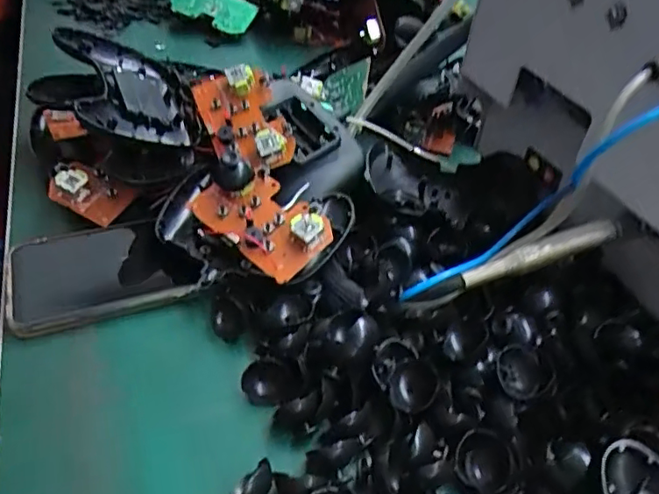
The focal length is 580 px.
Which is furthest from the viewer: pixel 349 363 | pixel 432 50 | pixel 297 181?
pixel 432 50

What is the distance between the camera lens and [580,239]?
33.0cm

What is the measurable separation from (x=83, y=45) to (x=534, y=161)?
0.357m

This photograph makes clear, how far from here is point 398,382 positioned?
11.91 inches

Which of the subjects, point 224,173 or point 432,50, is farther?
point 432,50

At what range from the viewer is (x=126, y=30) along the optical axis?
689 millimetres

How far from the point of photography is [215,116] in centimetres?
43.8

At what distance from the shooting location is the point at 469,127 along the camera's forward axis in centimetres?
52.9

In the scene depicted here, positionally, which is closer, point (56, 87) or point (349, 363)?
point (349, 363)

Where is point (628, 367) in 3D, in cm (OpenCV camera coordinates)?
(16.8, 6.8, 32.4)

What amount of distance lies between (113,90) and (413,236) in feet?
0.792

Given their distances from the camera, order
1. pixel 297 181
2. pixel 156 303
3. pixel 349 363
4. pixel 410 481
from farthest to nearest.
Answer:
1. pixel 297 181
2. pixel 156 303
3. pixel 349 363
4. pixel 410 481

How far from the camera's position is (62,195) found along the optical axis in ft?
1.322

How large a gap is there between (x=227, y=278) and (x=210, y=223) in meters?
0.048

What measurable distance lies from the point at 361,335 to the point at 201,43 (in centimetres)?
51.0

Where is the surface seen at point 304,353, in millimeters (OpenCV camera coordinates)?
(-14, 60, 326)

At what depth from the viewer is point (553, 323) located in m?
0.332

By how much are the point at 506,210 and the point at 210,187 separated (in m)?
0.212

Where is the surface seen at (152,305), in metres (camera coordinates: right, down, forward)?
(-0.112, 0.037, 0.363)

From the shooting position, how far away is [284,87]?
1.471 feet

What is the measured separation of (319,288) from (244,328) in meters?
0.054

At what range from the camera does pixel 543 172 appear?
43.6cm

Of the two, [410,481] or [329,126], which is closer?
[410,481]
